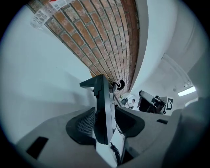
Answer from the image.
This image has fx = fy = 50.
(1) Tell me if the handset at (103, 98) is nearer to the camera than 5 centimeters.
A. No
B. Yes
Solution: A.
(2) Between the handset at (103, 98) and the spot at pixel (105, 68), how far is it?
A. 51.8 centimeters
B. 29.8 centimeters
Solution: A.
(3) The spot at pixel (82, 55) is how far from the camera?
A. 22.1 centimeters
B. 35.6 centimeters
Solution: B.
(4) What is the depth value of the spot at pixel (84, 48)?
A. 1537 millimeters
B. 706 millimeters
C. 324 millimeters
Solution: C.
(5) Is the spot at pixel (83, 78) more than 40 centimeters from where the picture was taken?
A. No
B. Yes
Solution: A.
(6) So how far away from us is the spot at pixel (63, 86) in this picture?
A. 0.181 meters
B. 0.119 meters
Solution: B.
